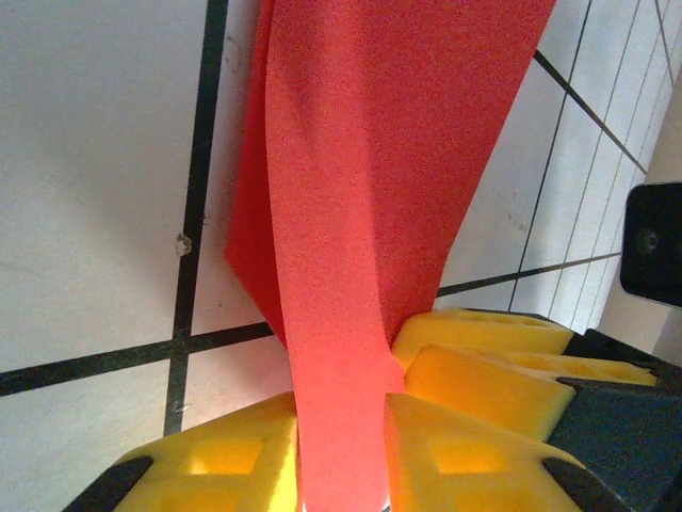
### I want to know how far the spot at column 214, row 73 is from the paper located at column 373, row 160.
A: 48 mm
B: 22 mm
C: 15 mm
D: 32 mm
A

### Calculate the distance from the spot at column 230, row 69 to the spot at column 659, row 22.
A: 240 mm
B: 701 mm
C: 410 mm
C

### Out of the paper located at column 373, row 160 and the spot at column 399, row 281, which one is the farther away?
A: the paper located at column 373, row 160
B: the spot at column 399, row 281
B

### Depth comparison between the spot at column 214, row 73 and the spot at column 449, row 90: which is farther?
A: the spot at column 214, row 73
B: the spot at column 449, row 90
B

